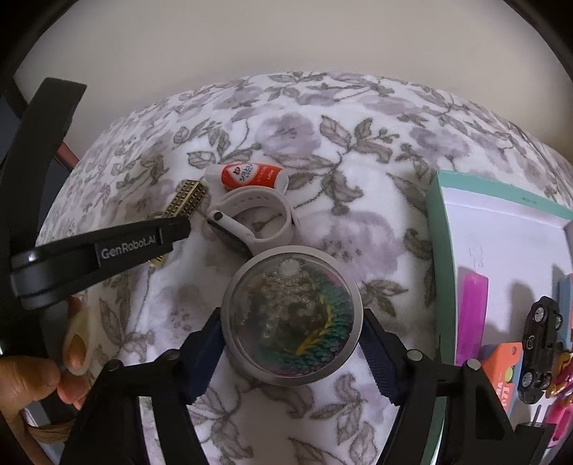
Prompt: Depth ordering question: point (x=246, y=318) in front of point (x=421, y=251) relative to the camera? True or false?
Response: true

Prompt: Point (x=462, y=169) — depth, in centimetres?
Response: 14.4cm

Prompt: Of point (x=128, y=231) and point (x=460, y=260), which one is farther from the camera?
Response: point (x=460, y=260)

